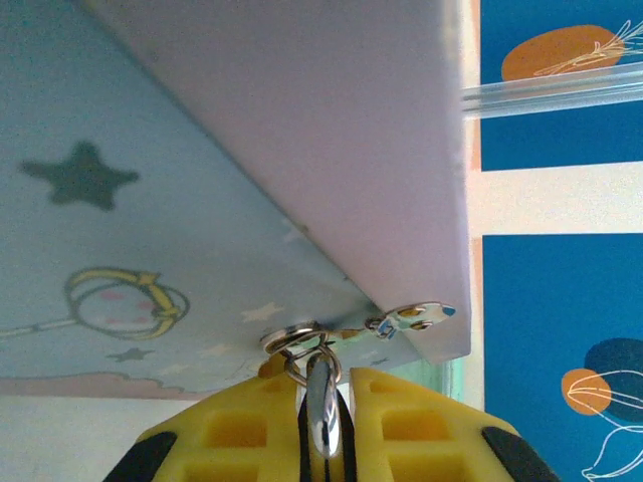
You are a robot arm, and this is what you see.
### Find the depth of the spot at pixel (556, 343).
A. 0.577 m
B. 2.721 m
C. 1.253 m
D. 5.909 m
A

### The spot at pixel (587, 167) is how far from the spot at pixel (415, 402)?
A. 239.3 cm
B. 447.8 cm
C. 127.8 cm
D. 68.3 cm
D

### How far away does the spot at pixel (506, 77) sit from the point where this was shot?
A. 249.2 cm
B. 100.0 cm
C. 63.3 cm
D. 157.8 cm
C

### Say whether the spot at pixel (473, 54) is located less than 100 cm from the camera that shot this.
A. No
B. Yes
B

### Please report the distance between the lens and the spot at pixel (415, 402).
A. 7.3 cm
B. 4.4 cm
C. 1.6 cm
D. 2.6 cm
A

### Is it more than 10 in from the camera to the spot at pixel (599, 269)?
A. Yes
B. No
A

